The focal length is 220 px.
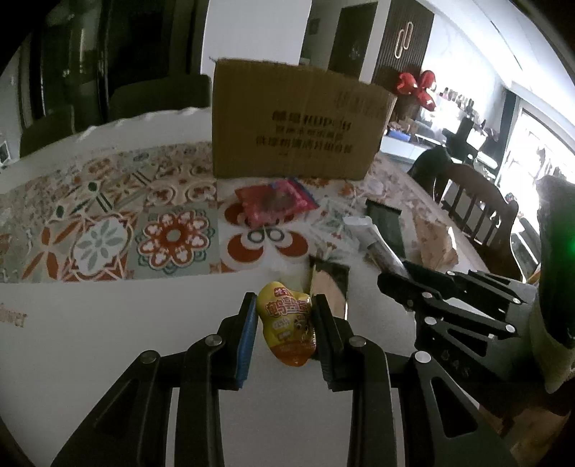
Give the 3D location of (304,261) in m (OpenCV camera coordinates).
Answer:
(0.018, 0.015, 0.198)

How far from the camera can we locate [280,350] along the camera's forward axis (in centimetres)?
10.2

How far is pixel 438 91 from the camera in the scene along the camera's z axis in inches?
71.26

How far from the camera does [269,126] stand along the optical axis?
228 mm

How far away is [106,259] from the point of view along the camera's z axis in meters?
0.160

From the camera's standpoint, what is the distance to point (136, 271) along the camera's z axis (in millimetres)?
160

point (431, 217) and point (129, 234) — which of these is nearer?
point (129, 234)

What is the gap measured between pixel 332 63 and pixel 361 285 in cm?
360.9

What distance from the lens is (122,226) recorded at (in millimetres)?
190

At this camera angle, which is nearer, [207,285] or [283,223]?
[207,285]

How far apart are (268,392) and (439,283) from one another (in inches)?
5.71

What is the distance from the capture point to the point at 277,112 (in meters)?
0.216

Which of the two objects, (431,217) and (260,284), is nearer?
(260,284)

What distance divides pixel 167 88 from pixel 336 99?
60.8 cm

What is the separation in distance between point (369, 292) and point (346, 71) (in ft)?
10.464

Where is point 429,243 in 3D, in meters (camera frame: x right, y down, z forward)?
(0.161, -0.001, 0.208)

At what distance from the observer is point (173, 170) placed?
0.273m

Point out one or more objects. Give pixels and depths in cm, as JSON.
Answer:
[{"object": "small yellow snack packet", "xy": [288, 323], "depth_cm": 10.5}, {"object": "patterned tile-print mat", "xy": [108, 223], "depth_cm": 18.9}]
